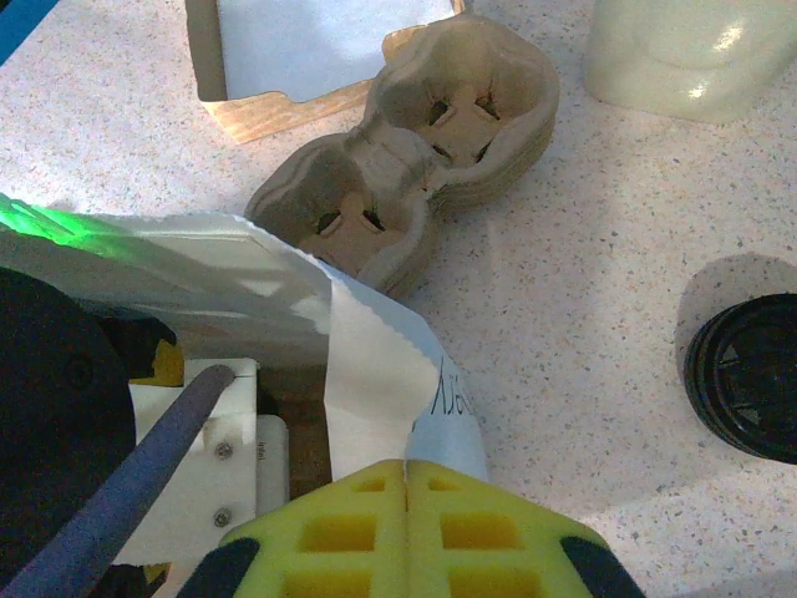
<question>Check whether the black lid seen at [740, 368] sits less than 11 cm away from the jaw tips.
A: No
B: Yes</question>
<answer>A</answer>
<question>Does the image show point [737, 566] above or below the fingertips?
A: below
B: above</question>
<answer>A</answer>
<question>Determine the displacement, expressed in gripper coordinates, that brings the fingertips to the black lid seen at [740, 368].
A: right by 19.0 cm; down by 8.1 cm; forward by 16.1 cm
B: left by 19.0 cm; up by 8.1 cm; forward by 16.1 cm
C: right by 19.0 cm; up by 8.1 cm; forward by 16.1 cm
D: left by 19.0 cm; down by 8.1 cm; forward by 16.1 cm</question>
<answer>A</answer>
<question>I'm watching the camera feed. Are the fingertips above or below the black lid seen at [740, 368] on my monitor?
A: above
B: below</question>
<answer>B</answer>
